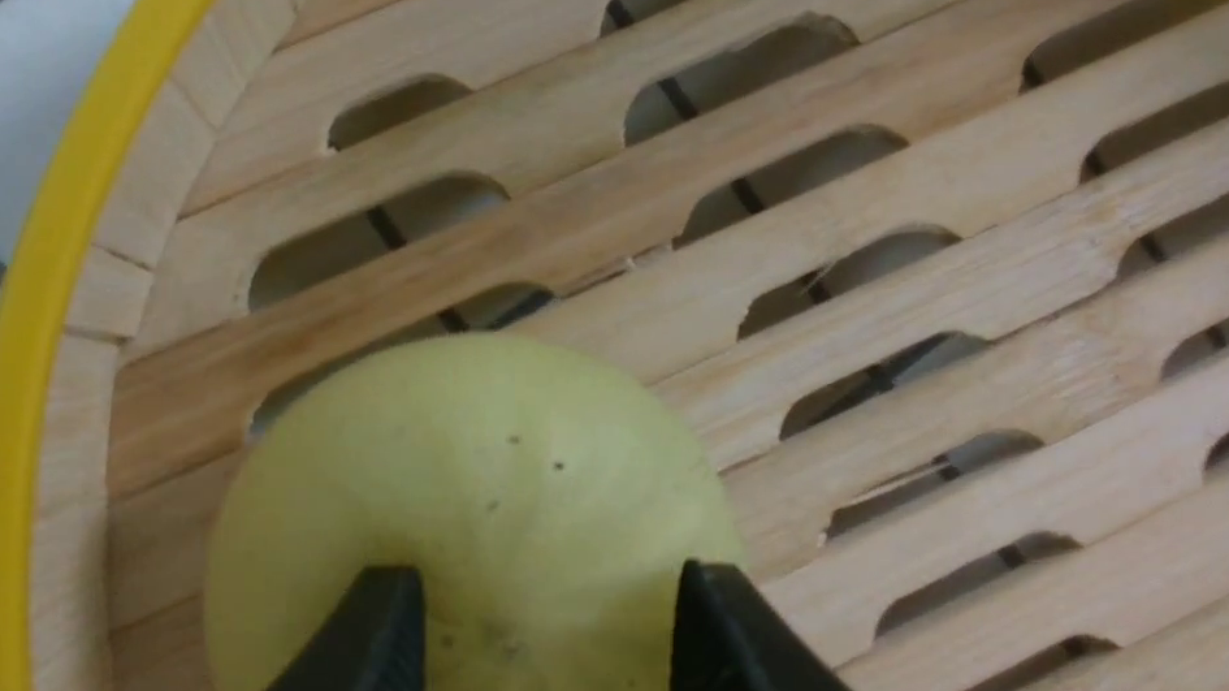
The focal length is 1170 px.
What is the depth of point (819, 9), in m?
0.147
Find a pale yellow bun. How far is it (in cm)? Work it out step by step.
Position in the image: (468, 449)
Endpoints: (236, 479), (670, 638)
Apparent span = √((670 - 236)² + (638 - 479)²) = 462 px
Actual span ≈ 4.6 cm
Distance from the camera = focal length × actual span / apparent span = 1170 × 4.6 / 462 = 11.6 cm
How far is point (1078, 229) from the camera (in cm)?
15.0
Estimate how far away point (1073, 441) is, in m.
0.148
